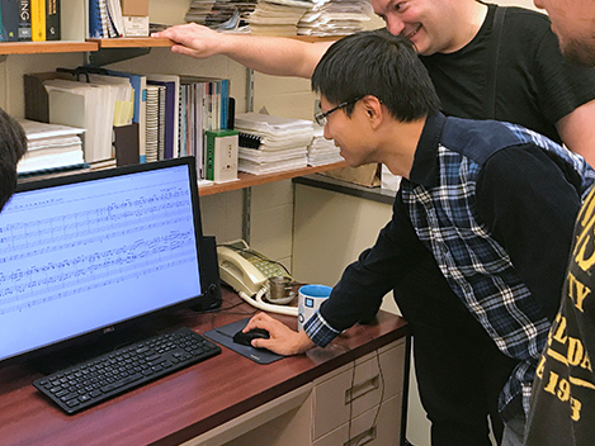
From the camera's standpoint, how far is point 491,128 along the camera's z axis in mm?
1637

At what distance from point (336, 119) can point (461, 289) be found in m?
0.46

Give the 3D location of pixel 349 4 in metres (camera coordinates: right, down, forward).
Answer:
(0.18, -0.75, 2.69)

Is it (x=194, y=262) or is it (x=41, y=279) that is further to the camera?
(x=194, y=262)

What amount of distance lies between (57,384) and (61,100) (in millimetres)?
740

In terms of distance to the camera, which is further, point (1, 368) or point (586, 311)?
point (1, 368)

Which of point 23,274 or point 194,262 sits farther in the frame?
point 194,262

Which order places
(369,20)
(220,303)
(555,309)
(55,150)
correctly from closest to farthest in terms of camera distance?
(555,309)
(55,150)
(220,303)
(369,20)

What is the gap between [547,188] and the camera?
59.6 inches

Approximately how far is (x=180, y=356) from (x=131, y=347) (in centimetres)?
13

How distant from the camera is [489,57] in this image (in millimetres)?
2104

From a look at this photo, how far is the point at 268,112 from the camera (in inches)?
116

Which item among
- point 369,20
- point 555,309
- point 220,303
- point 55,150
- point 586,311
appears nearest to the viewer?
point 586,311

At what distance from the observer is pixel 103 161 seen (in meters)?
2.04

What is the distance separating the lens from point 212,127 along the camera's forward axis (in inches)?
95.5

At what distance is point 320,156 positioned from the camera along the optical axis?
2735 millimetres

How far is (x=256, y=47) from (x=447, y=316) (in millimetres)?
911

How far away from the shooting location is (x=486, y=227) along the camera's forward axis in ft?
5.36

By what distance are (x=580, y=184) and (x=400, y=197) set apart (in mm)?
391

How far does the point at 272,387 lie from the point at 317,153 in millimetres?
1063

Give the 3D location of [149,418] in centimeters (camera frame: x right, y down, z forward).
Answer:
(-31, 41, 167)

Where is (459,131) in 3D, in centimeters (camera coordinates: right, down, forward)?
(33, -19, 166)

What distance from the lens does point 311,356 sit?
6.71 ft
